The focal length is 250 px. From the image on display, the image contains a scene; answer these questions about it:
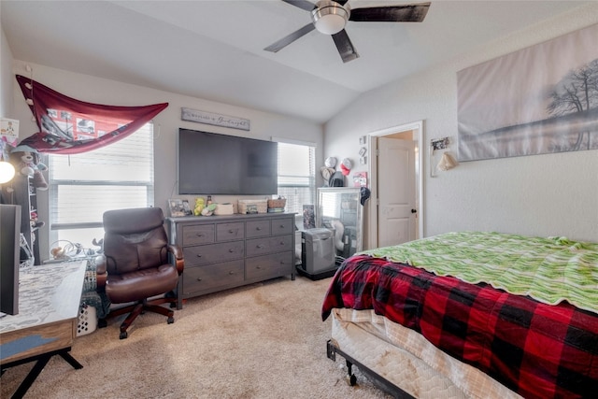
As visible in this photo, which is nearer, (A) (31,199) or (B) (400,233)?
(A) (31,199)

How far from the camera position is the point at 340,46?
2170mm

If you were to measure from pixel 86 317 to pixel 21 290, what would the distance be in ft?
3.55

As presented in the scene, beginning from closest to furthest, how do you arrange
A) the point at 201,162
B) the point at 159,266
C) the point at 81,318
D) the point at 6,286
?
1. the point at 6,286
2. the point at 81,318
3. the point at 159,266
4. the point at 201,162

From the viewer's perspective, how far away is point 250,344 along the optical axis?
205cm

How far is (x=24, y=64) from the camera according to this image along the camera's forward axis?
2402 mm

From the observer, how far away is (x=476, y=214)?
2.83 metres

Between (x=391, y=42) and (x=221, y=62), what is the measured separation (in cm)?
192

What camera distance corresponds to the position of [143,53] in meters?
2.58

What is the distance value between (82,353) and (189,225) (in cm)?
131

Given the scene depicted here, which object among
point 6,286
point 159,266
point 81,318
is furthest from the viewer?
point 159,266

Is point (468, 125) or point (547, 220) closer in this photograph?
point (547, 220)

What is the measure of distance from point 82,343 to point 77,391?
662 mm

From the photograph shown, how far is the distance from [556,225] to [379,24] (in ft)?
8.31

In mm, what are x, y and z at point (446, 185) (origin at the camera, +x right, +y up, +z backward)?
(1789, 170, -3074)

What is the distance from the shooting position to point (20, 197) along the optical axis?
2.03 meters

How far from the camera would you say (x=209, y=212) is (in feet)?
10.5

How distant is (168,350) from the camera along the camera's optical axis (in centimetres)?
198

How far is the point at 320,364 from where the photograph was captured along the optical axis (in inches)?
70.8

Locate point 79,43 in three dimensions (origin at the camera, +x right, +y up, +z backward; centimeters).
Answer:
(-203, 145, -235)

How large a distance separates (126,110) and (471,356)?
3574 millimetres

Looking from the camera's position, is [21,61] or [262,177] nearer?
[21,61]

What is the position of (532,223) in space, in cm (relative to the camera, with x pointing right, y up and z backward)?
(227, -24, -246)
